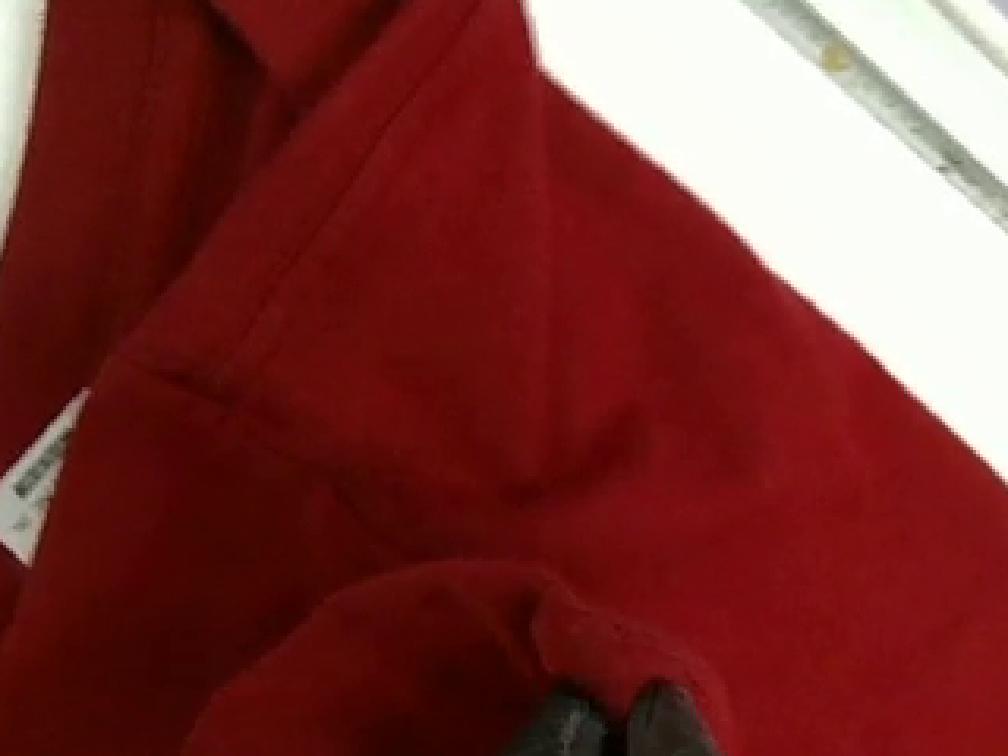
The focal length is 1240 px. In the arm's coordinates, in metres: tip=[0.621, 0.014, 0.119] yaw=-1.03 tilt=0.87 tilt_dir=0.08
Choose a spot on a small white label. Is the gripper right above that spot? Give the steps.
Small white label: pixel (11, 508)
Spot straight below the gripper: (410, 583)
Offset right in the picture ~ -0.066 m
Offset up in the picture ~ 0.020 m
Picture right, in the arm's axes = (cos(yaw), sin(yaw)) = (cos(-1.03), sin(-1.03)) = (0.515, -0.857)
Picture up, in the arm's axes = (-sin(yaw), cos(yaw)) = (0.857, 0.515)
Move = offset right * picture right + offset up * picture up = -0.066 * (0.515, -0.857) + 0.020 * (0.857, 0.515) = (-0.017, 0.067) m
Goal = tip + move = (0.621, 0.014) + (-0.017, 0.067) = (0.604, 0.081) m
Distance to move = sqrt((-0.017)**2 + 0.067**2) = 0.069 m
Lined up (within 0.02 m)? 0.069 >= 0.02, so no
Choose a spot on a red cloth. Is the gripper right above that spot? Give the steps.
Red cloth: pixel (458, 426)
Spot straight below the gripper: (410, 583)
Offset right in the picture ~ 0.005 m
Offset up in the picture ~ 0.030 m
Picture right, in the arm's axes = (cos(yaw), sin(yaw)) = (cos(-1.03), sin(-1.03)) = (0.515, -0.857)
Picture up, in the arm's axes = (-sin(yaw), cos(yaw)) = (0.857, 0.515)
Move = offset right * picture right + offset up * picture up = 0.005 * (0.515, -0.857) + 0.030 * (0.857, 0.515) = (0.028, 0.011) m
Goal = tip + move = (0.621, 0.014) + (0.028, 0.011) = (0.649, 0.025) m
Distance to move = sqrt(0.028**2 + 0.011**2) = 0.030 m
Lined up (within 0.02 m)? 0.030 >= 0.02, so no
